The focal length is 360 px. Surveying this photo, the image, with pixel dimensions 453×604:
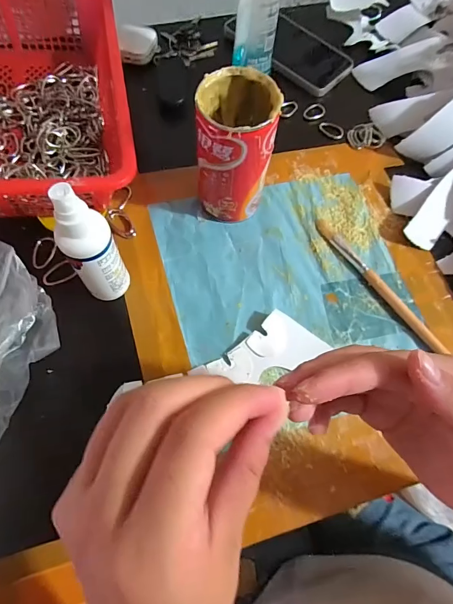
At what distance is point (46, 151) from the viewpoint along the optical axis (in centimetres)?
36.2

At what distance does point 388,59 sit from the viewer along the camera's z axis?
17.38 inches

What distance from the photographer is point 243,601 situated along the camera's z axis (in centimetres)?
34.7

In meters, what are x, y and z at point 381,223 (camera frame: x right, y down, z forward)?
(0.160, -0.081, 0.374)

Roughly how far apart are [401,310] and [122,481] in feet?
0.949

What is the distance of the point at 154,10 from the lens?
0.489 m

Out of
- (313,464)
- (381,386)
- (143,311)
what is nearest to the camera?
(381,386)

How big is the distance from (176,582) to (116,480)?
1.43 inches

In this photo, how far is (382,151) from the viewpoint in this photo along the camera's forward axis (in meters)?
0.410

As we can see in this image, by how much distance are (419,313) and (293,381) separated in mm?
230

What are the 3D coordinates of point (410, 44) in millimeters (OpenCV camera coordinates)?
(223, -311, 439)

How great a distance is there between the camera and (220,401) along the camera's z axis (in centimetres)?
13.2

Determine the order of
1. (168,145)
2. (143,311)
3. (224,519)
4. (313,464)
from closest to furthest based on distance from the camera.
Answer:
(224,519), (313,464), (143,311), (168,145)

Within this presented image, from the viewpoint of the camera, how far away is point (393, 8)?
0.478 metres

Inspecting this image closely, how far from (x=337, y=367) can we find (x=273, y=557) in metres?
0.343

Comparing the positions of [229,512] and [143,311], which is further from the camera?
[143,311]

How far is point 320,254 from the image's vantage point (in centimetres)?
35.6

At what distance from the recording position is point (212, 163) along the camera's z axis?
0.296m

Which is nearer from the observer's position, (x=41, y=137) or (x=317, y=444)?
(x=317, y=444)

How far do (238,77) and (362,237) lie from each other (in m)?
0.187

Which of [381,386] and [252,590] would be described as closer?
[381,386]

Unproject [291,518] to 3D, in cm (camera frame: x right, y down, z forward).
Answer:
(4.9, 16.4, 27.5)

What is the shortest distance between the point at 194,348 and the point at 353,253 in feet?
0.581
